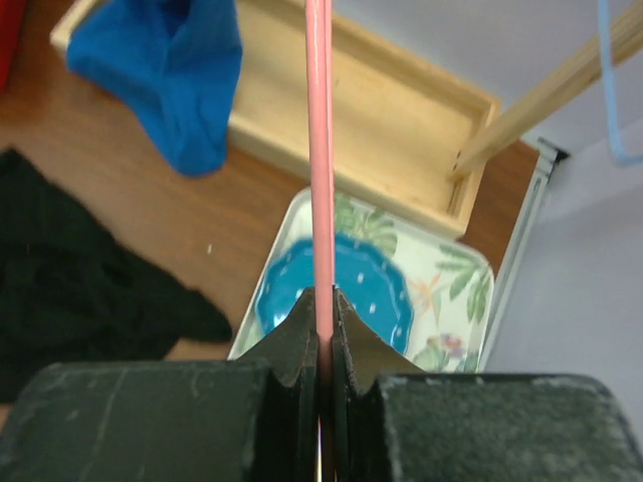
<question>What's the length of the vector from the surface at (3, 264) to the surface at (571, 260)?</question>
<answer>69.1 centimetres</answer>
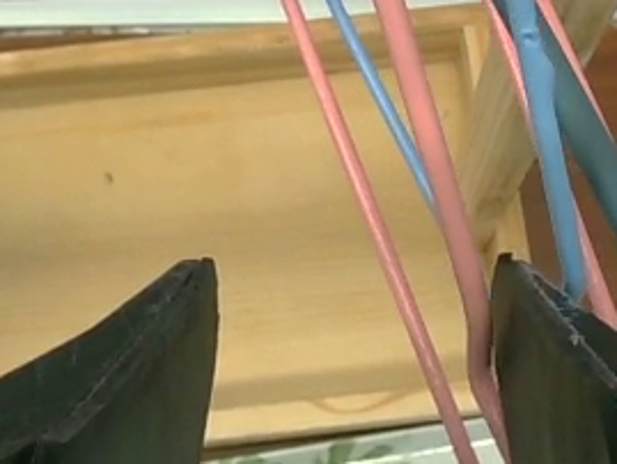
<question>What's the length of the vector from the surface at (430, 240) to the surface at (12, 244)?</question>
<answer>25.3 centimetres</answer>
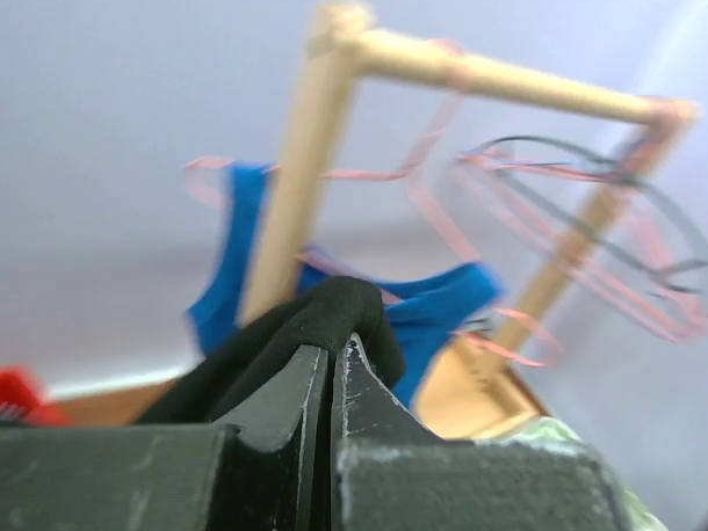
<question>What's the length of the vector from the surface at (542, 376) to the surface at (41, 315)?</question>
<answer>92.1 centimetres</answer>
